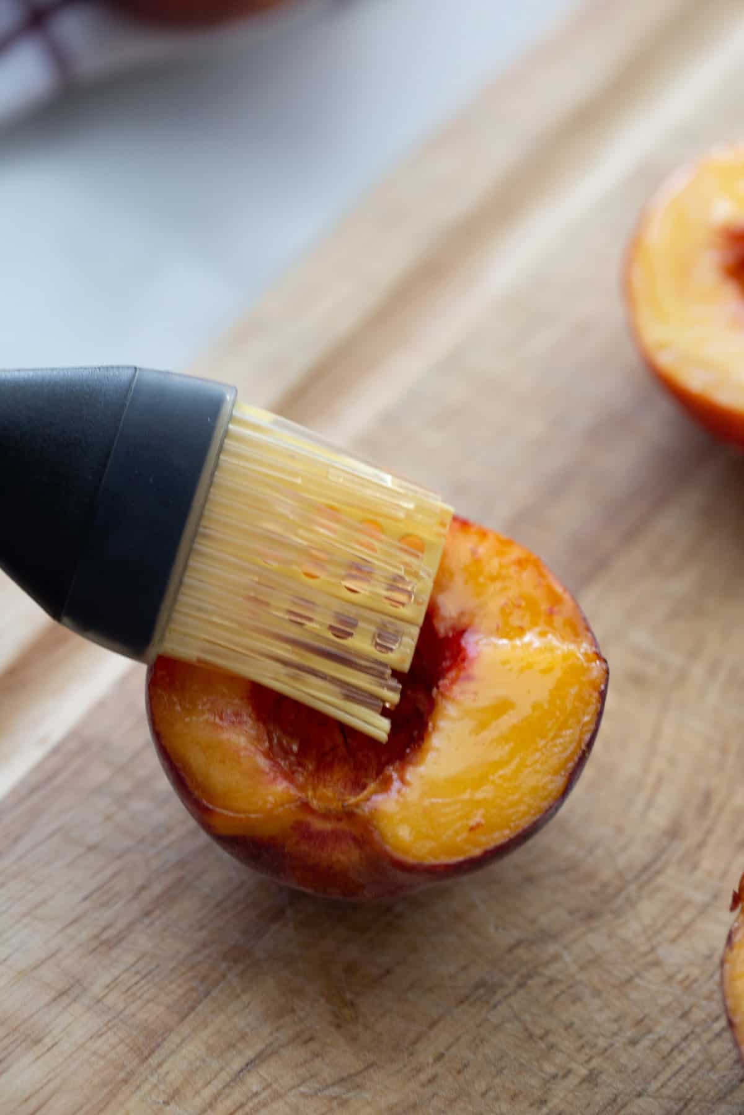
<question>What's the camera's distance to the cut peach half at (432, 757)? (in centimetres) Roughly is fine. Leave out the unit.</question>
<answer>26</answer>
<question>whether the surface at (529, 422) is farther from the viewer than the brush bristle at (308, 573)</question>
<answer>Yes</answer>
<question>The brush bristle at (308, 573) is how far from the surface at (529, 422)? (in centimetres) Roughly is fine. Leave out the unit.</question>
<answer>10</answer>
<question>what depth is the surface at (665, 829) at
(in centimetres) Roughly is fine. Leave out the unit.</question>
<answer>30</answer>
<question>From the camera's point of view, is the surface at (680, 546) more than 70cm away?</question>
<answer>No</answer>
